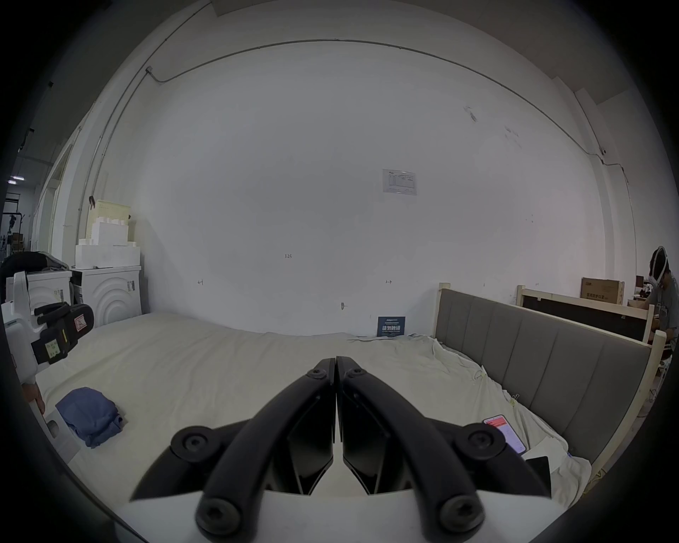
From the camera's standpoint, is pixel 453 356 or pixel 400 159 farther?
pixel 400 159

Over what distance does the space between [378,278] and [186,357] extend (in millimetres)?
1082

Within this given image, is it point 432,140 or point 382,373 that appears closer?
point 382,373

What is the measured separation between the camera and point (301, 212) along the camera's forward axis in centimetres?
115.8

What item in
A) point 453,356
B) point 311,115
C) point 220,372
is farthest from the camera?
point 311,115

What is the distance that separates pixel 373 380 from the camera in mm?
77

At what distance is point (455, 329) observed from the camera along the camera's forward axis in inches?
34.24

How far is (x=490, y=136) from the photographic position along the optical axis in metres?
1.138

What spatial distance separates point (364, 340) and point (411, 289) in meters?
0.426

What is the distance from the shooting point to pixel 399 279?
118.4cm

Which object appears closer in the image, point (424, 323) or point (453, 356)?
point (453, 356)

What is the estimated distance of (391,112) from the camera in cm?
112.6

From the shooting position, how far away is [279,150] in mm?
1133

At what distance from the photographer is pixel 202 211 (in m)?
1.144

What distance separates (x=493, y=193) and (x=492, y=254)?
480 mm

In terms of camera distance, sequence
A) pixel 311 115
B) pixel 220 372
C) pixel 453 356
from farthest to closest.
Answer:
pixel 311 115 → pixel 453 356 → pixel 220 372

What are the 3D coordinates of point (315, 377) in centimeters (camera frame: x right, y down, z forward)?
(-1.1, 4.7, 8.2)

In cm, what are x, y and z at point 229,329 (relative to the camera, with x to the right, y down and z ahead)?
(-66.5, 34.7, 106.6)

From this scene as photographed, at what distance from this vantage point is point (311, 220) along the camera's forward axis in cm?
116.1

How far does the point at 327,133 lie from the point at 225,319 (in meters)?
1.408

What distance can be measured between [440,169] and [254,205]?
125.9cm

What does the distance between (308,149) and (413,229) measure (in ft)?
2.771

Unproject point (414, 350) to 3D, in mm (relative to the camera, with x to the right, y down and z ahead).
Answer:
(368, 386, 903)
